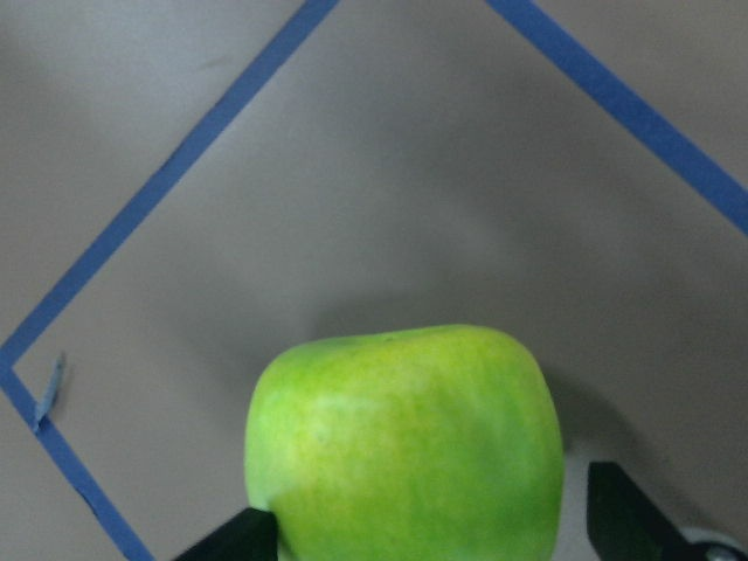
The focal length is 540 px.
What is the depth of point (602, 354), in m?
0.171
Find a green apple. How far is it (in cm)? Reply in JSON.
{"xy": [401, 444], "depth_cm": 12.3}
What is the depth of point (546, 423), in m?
0.139
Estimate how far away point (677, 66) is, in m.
0.169
